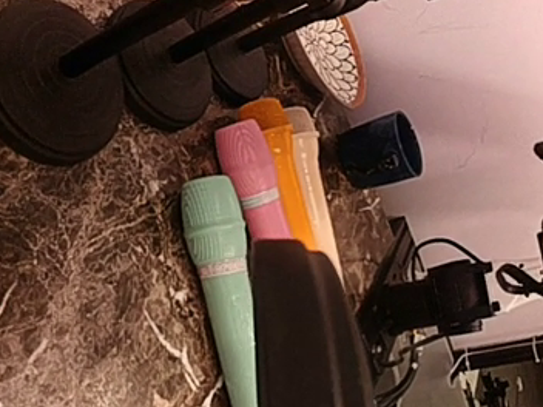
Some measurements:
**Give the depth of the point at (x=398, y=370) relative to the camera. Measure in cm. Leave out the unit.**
65.7

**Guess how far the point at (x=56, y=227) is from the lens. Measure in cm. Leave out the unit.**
29.6

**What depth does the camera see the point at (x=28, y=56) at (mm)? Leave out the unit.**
283

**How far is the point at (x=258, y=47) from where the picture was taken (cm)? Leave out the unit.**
49.0

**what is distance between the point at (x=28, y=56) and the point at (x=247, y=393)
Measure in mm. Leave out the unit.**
269

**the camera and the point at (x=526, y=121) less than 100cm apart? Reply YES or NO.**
YES

